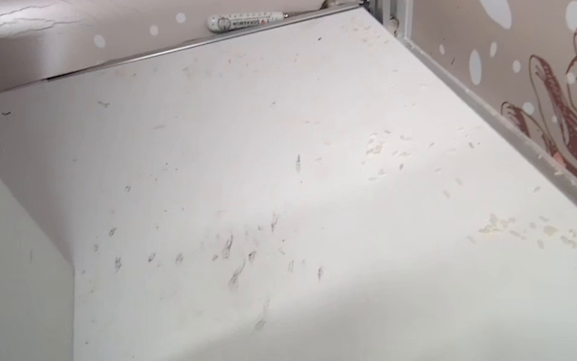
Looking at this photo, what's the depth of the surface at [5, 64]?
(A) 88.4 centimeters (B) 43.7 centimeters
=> (B) 43.7 centimeters
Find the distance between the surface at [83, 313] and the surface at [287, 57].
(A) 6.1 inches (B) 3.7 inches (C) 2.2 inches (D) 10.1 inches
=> (D) 10.1 inches
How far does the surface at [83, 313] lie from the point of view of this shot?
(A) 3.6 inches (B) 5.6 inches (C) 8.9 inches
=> (C) 8.9 inches
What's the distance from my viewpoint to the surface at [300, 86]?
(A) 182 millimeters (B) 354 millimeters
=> (B) 354 millimeters
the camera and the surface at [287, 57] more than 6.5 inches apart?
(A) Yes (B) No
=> (A) Yes
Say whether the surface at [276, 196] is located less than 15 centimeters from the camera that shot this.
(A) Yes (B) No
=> (B) No
